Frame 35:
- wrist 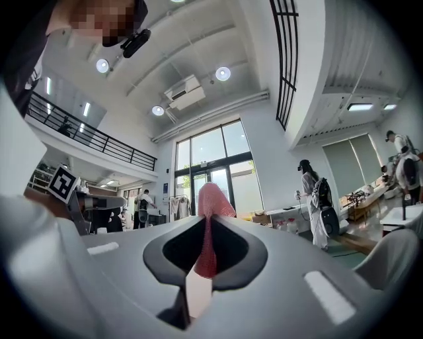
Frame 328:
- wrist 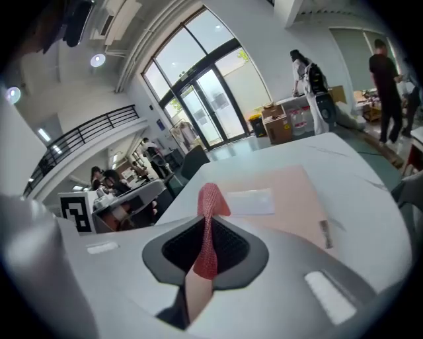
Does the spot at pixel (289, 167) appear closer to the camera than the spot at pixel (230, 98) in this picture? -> yep
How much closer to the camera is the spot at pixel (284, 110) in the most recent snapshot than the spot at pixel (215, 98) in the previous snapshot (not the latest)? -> 8.7 ft
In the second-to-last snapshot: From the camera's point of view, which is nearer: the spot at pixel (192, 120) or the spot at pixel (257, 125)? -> the spot at pixel (257, 125)
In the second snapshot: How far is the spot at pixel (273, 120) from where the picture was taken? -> 5.3 ft
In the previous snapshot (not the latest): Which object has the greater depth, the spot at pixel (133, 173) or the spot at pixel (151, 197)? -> the spot at pixel (151, 197)
